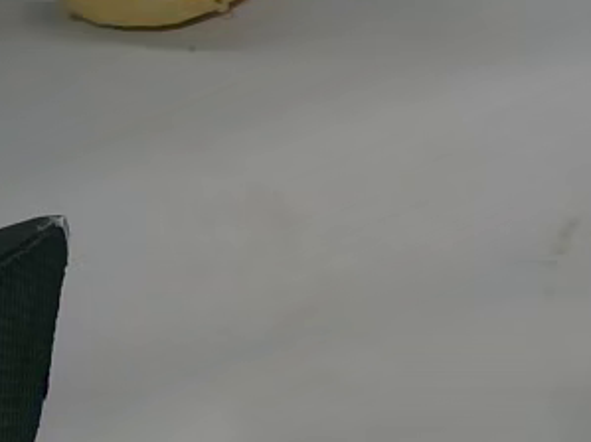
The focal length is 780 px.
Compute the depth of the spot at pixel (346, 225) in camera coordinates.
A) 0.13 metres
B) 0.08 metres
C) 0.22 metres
C)
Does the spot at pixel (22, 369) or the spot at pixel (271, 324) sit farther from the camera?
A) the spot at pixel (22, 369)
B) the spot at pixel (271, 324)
B)
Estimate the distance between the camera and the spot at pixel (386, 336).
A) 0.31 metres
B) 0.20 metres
B)
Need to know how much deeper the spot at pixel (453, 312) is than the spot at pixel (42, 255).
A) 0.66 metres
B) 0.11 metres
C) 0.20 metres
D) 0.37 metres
B)
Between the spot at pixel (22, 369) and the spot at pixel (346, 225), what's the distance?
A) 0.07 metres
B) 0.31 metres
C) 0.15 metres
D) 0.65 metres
C)
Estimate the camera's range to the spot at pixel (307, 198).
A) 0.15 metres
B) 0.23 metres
B)
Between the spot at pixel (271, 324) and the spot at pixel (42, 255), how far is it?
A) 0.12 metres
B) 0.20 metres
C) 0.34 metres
A)
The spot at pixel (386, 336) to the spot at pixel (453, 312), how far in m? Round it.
0.02 metres
